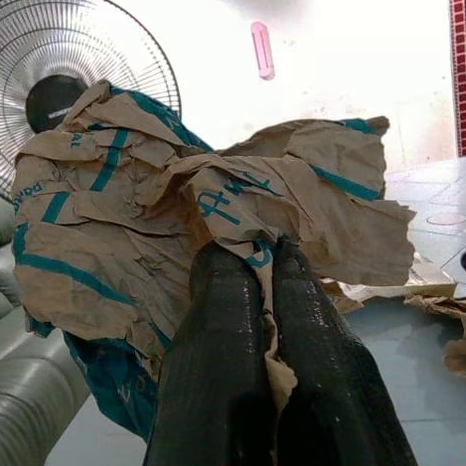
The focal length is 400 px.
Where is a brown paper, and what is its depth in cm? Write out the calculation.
Location: (120, 241)
Edges: (17, 210), (405, 279)
Apparent size = √((405 - 17)² + (279 - 210)²) = 394 px
Physical size ≈ 12.0 cm
Depth = focal length × physical size / apparent size = 400 × 12.0 / 394 = 12.2 cm
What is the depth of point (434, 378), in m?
0.263
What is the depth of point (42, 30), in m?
0.700
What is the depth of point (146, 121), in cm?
13.7
